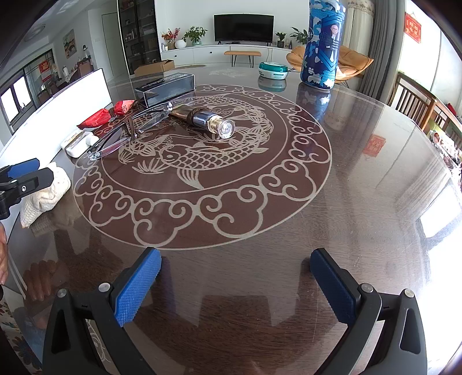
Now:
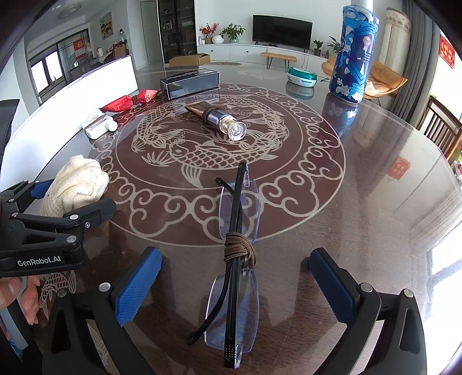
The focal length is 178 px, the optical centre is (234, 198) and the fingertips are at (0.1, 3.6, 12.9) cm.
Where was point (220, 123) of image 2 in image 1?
[208, 123]
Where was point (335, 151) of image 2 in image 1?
[318, 137]
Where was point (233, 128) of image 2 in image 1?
[222, 127]
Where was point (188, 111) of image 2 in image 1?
[170, 116]
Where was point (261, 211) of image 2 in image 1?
[266, 201]
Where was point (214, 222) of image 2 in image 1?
[224, 220]
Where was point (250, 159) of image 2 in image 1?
[243, 154]
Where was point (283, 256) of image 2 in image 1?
[296, 239]
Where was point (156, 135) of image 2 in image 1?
[142, 144]
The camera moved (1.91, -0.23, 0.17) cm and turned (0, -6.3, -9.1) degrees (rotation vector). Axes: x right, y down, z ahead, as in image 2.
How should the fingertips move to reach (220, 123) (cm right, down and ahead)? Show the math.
Match in image 1: (208, 123)
Lens distortion: small
With the camera's turn undone = (208, 123) rotated by (0, 6.3, 9.1) degrees = (240, 122)
Disparity in x = 240 − 220 = 20 px
Pixels from centre = 240 − 234 = 6 px
Depth = (focal length × move right − pixels from centre × move ahead) ÷ disparity = (178 × 1.91 − 6 × 0.17) ÷ 20 = (339.98 − 1.02) ÷ 20 = 338.96 ÷ 20 = 16.9 cm
Right of the camera ≈ -1.4 cm
Down from the camera ≈ -7.6 cm
From the fingertips = (right, down, depth) − fingertips = (-1.4, -7.6, 16.9) − (0.1, 3.6, 12.9) = (-1.5, -11.2, 4.0) cm
Between the fingers? no
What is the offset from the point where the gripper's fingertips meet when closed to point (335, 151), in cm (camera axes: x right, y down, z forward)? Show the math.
Match in image 1: (318, 137)
Lens distortion: large, but it mostly cancels out here
With the camera's turn undone = (318, 137) rotated by (0, 6.3, 9.1) degrees = (353, 150)
Disparity in x = 353 − 335 = 18 px
Pixels from centre = 353 − 234 = 119 px
Depth = (focal length × move right − pixels from centre × move ahead) ÷ disparity = (178 × 1.91 − 119 × 0.17) ÷ 18 = (339.98 − 20.23) ÷ 18 = 319.75 ÷ 18 = 17.8 cm
Right of the camera ≈ 11.7 cm
Down from the camera ≈ -5.4 cm
From the fingertips = (right, down, depth) − fingertips = (11.7, -5.4, 17.8) − (0.1, 3.6, 12.9) = (11.6, -9.0, 4.9) cm
Between the fingers? no
